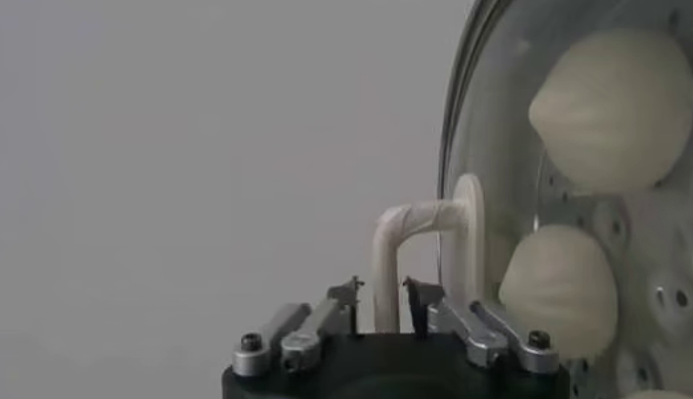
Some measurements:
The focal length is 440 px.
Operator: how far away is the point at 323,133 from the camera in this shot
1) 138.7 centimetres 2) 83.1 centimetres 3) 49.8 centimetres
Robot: 3
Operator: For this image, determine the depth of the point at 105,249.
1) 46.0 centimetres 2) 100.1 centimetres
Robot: 1
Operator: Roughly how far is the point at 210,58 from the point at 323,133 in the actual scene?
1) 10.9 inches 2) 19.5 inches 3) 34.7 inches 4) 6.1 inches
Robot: 4
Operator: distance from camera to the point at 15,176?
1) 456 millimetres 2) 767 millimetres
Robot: 1
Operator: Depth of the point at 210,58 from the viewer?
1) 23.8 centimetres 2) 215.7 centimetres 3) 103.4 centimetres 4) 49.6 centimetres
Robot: 4
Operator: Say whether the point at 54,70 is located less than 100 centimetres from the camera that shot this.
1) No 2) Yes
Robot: 2
